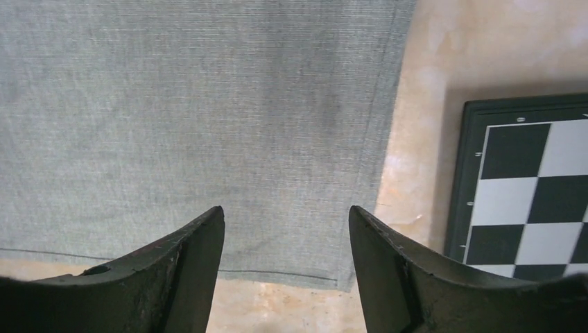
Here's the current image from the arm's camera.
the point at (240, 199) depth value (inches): 9.3
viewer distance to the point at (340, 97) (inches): 7.8
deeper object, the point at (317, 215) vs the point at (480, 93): point at (317, 215)
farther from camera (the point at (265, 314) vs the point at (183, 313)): point at (265, 314)
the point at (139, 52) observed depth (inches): 7.6
